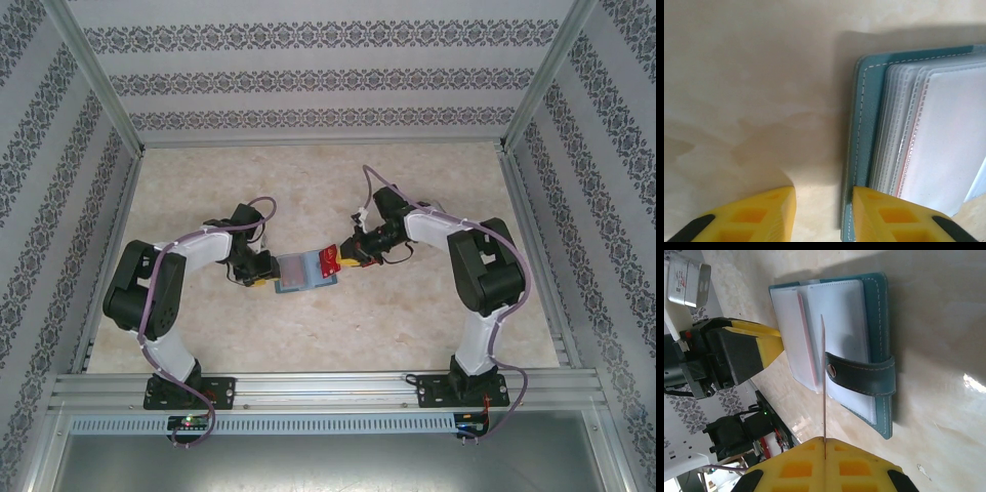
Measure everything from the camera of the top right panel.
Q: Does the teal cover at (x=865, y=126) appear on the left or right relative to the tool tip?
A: right
